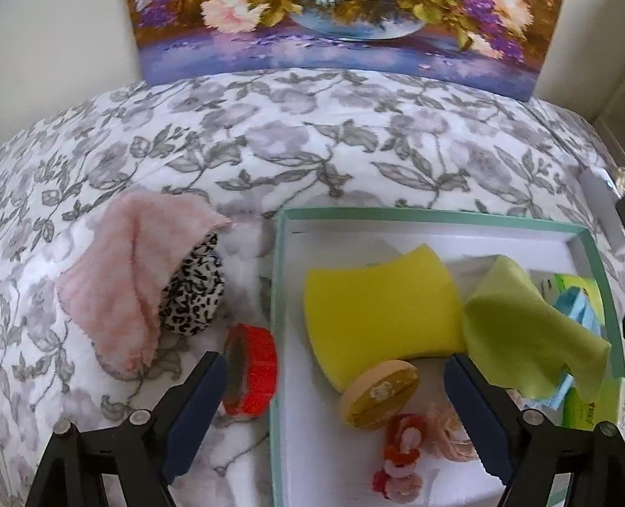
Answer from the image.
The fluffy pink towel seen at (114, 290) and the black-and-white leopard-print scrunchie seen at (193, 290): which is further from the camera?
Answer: the black-and-white leopard-print scrunchie
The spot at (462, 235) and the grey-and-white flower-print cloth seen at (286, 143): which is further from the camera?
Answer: the grey-and-white flower-print cloth seen at (286, 143)
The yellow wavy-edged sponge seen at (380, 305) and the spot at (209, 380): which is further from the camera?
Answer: the yellow wavy-edged sponge seen at (380, 305)
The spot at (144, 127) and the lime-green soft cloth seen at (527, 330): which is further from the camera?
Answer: the spot at (144, 127)
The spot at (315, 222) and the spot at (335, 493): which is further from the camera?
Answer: the spot at (315, 222)
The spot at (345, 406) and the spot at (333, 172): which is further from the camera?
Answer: the spot at (333, 172)
